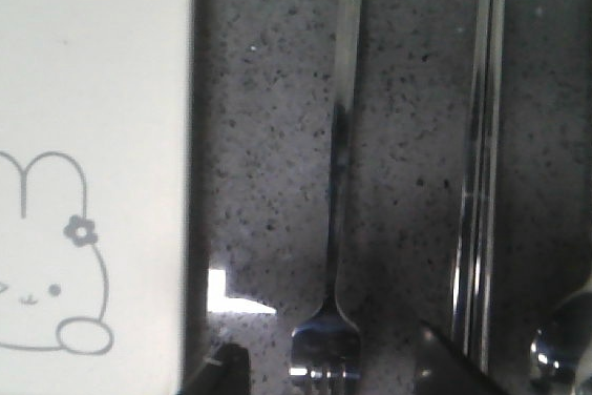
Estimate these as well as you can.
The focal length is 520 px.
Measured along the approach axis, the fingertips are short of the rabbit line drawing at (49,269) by 7 centimeters.
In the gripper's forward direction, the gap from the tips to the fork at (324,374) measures 5 centimeters.
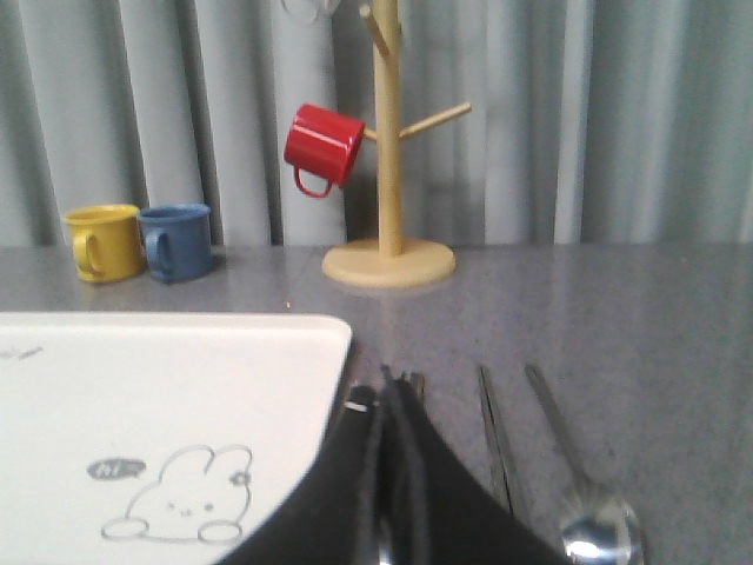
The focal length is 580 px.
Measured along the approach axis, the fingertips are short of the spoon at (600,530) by 11 centimeters.
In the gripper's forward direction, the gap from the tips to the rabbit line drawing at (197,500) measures 13 centimeters.
